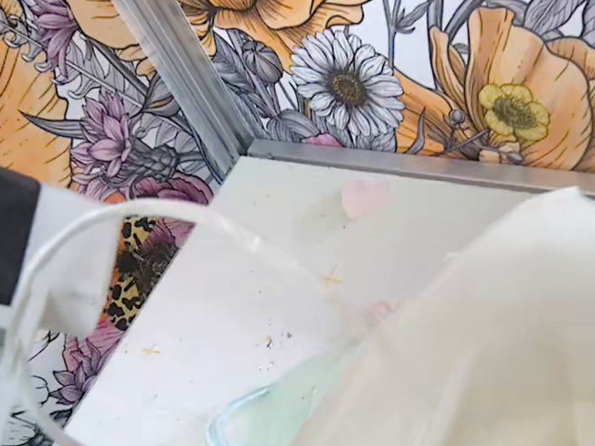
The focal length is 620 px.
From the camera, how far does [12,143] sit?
0.597 m

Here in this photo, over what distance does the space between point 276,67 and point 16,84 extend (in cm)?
25.3

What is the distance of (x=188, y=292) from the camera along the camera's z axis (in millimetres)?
647

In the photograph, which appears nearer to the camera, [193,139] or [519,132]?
[519,132]

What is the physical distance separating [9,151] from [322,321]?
0.328 metres

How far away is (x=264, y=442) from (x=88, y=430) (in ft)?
0.670

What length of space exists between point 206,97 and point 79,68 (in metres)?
0.153

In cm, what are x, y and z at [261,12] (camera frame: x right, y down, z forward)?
(-3.5, -17.9, 63.6)

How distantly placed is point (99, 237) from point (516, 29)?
0.424 m

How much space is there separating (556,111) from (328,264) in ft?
0.745

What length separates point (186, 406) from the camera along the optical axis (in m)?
0.551

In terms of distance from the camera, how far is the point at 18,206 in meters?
0.147

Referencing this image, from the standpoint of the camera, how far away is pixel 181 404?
0.556 meters

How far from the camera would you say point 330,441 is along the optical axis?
19.1cm

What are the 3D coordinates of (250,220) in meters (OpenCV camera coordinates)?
(-0.051, 0.005, 0.674)

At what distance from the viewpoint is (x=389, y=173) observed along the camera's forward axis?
64.7 cm

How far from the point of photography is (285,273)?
1.977 ft

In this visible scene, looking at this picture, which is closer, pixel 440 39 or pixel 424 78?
pixel 440 39

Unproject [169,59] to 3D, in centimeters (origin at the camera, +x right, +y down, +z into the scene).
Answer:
(-14.2, -15.8, 72.0)

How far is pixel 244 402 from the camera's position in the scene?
526 millimetres

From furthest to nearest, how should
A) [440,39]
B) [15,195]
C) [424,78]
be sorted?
[424,78], [440,39], [15,195]

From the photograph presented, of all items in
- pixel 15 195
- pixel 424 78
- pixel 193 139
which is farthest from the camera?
pixel 193 139

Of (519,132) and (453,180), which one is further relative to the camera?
(453,180)
